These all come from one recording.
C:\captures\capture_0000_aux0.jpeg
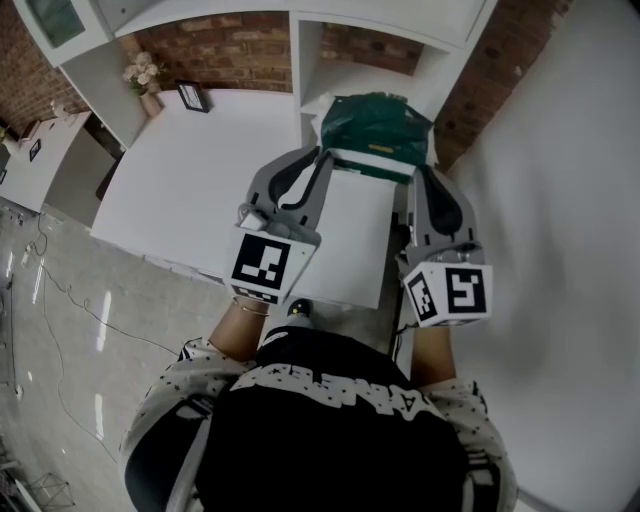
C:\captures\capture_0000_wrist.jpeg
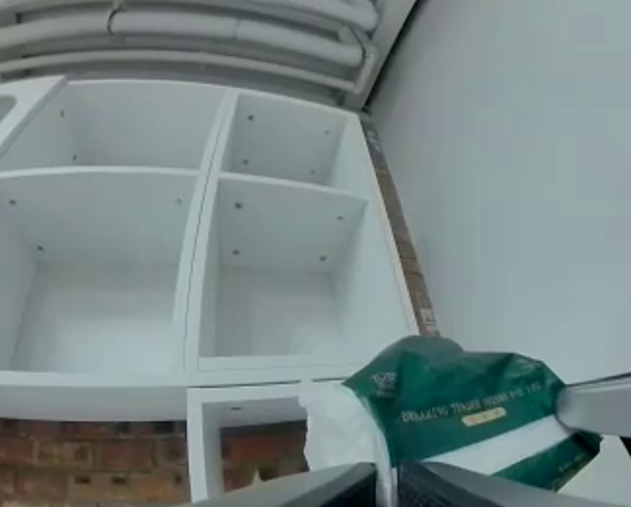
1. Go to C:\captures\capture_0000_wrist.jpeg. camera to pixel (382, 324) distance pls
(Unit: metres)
approximately 0.435 meters
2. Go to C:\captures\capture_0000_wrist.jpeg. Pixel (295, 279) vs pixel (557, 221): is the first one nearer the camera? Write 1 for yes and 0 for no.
0
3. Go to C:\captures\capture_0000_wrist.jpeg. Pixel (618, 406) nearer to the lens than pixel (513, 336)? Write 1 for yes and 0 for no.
1
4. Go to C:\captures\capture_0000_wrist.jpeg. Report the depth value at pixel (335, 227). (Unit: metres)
approximately 0.588 meters
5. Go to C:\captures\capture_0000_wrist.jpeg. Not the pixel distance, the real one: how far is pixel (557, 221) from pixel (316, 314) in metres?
approximately 0.544 meters
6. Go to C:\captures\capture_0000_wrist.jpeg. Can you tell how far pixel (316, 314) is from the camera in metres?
approximately 0.638 meters
